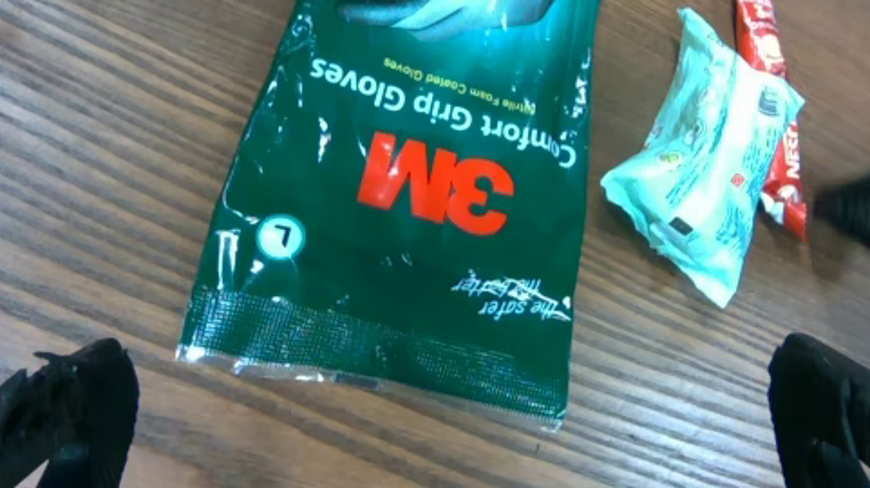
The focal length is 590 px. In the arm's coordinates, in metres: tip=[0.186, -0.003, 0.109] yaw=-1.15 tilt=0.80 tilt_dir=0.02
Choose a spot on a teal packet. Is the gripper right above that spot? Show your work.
Teal packet: at (386, 281)
Spot straight below the gripper: (334, 344)
Error right in the picture: about 0.017 m
Error up in the picture: about 0.022 m
Picture right, in the arm's axes = (cos(yaw), sin(yaw)) = (cos(-1.15), sin(-1.15)) = (0.408, -0.913)
Picture up, in the arm's axes = (-sin(yaw), cos(yaw)) = (0.913, 0.408)
Move = error right * picture right + error up * picture up = 0.017 * (0.408, -0.913) + 0.022 * (0.913, 0.408) = (0.027, -0.007) m
New position = tip + move = (0.186, -0.003) + (0.027, -0.007) = (0.213, -0.010) m
Length of the move = sqrt(0.027^2 + (-0.007)^2) = 0.028 m
Lined up (within 0.02 m)? 0.028 >= 0.02, so no
